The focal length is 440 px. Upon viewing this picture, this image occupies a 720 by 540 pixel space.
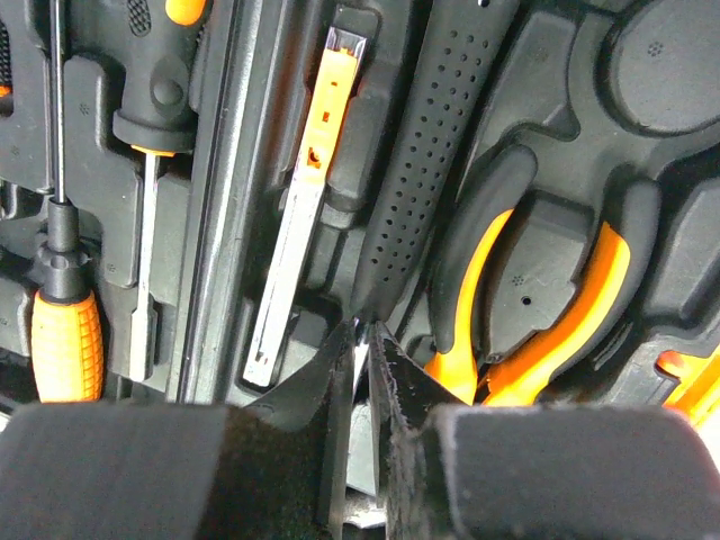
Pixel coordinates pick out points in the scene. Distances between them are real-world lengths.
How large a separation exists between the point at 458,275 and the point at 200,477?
0.380 feet

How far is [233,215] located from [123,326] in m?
0.088

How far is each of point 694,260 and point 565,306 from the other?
0.037 m

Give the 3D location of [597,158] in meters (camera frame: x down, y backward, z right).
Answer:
(-0.036, -0.134, 0.072)

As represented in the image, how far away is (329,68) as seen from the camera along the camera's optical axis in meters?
0.121

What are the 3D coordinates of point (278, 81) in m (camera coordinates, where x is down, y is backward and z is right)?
(-0.053, -0.121, -0.024)

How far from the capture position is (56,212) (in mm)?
160

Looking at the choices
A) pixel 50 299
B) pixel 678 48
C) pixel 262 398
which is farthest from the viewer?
pixel 50 299

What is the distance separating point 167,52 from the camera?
12.6 centimetres

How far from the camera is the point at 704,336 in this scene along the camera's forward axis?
0.125 m

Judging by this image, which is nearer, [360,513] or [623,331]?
[623,331]

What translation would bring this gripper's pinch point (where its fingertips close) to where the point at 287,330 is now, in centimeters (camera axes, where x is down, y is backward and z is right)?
(0.2, -1.3, -2.8)

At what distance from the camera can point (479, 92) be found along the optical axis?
0.122m

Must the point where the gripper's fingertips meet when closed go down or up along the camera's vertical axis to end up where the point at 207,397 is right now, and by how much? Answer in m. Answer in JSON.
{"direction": "down", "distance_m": 0.030}

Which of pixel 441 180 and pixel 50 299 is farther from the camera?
pixel 50 299

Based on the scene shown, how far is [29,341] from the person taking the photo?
19.5 cm

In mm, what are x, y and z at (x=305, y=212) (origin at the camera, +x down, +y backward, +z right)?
(-20, -143, -19)

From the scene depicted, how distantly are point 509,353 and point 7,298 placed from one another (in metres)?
0.209

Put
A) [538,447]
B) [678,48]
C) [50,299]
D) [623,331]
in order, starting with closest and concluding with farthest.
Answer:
[538,447] < [678,48] < [623,331] < [50,299]

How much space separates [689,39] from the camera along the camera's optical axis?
0.365 feet

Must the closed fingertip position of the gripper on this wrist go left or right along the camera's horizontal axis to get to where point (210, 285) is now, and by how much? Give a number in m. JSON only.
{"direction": "left", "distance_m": 0.053}

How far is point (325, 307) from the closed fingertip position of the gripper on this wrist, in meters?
0.026

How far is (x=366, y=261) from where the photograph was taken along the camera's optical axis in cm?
14.0

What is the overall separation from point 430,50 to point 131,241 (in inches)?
4.80

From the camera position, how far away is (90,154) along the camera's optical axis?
149 millimetres

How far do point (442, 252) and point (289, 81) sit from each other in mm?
68

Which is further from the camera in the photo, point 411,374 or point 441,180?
point 441,180
